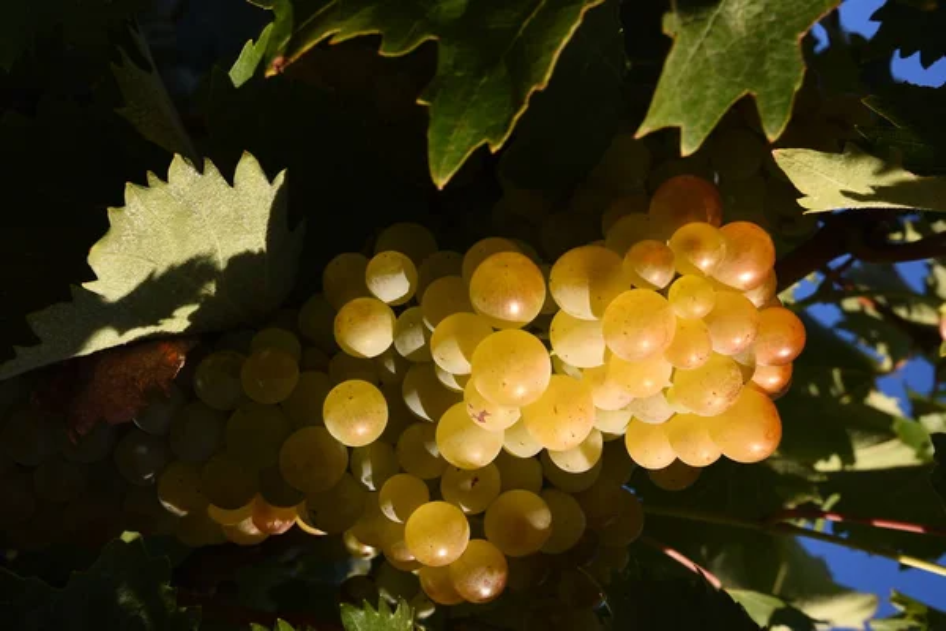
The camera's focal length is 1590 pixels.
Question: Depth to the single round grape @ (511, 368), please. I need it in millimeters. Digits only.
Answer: 316

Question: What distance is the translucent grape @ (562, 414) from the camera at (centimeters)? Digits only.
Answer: 32.2

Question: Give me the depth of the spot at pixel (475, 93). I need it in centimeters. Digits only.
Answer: 30.9

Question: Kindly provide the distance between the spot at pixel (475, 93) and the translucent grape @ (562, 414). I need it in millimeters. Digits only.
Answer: 67

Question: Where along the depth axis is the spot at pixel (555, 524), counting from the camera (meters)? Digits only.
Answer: 0.346

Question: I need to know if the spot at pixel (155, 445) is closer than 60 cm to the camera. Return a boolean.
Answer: true

